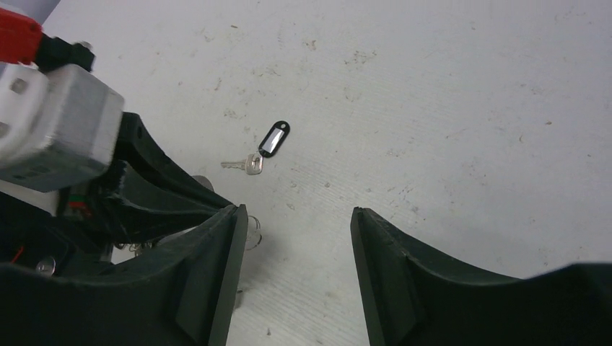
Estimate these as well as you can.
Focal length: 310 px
Question: The surface at (423, 313) and the surface at (506, 113): distance?
Answer: 311 millimetres

Question: Depth-wise, the surface at (102, 185) or the surface at (429, 102): which comes first?
Answer: It looks like the surface at (102, 185) is nearer.

Question: Work out how far the surface at (66, 93) is from the camera's viewpoint.
Answer: It's 114 millimetres away.

Question: How far does the surface at (102, 185) sit from the surface at (429, 102)?
Answer: roughly 303 millimetres

Question: Measure how far the surface at (521, 191) and the surface at (66, 93) are from each other.
Answer: Estimated: 334 millimetres.

Question: Which of these two is further from the camera: the surface at (408, 178), the surface at (423, 313)?
Answer: Farther: the surface at (408, 178)

Question: Give the depth of the surface at (506, 113) relative to the camera.
Answer: About 307 millimetres.

Question: How far does the surface at (521, 191) lie from the point of view of this shot?
Answer: Somewhere near 282 millimetres.

